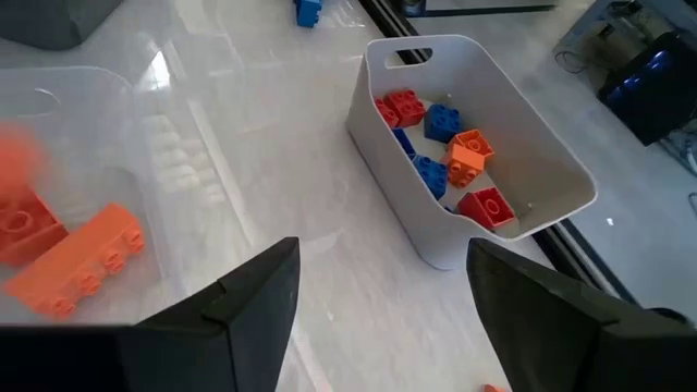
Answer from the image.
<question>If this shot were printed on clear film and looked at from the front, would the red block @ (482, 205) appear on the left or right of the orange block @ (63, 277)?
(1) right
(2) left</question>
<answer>1</answer>
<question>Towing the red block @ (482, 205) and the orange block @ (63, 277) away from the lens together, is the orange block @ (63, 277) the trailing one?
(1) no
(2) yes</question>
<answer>2</answer>
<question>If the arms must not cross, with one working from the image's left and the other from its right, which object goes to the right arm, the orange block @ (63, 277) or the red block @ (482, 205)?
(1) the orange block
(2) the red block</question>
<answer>2</answer>
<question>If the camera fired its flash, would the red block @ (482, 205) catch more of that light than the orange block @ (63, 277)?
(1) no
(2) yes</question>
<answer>1</answer>
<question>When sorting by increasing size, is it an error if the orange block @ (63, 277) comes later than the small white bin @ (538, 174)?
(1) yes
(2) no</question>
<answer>1</answer>
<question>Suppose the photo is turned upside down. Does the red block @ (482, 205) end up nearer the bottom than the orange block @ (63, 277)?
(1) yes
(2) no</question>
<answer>1</answer>
